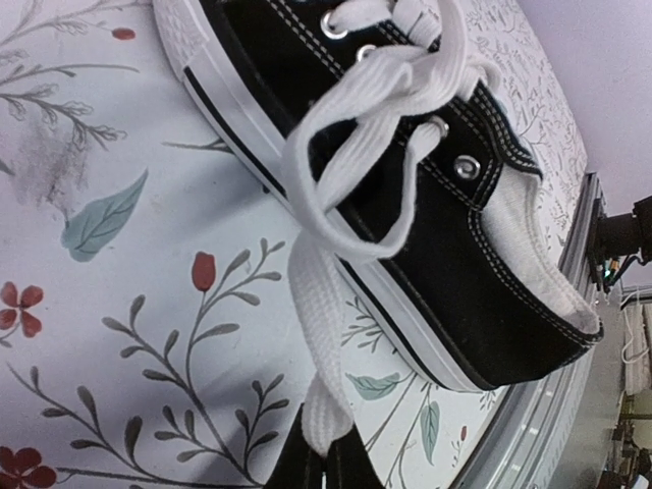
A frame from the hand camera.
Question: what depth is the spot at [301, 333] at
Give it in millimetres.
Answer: Its depth is about 111 mm.

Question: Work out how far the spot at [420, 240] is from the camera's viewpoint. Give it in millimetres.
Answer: Looks like 109 mm.

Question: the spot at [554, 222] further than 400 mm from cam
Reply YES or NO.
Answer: NO

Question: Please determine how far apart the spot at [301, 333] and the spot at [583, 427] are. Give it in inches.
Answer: About 17.1 in.

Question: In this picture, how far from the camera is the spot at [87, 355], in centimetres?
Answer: I'd say 7.3 cm.

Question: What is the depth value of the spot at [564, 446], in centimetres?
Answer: Close to 25.5 cm.

